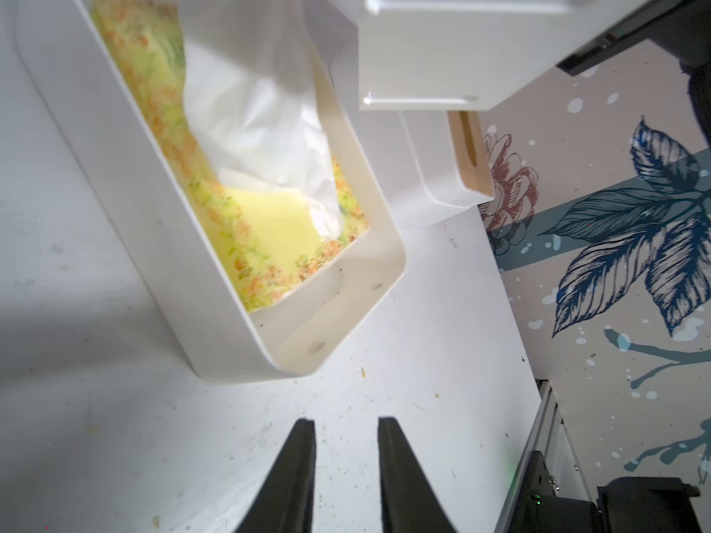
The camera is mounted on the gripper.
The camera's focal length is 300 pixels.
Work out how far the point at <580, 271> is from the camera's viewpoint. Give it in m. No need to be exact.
around 0.57 m

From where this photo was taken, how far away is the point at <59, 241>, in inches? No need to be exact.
around 4 in

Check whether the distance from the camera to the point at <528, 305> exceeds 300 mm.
yes

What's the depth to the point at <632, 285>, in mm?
around 527 mm

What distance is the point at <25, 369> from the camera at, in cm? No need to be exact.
around 10 cm

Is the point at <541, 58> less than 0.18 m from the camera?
yes

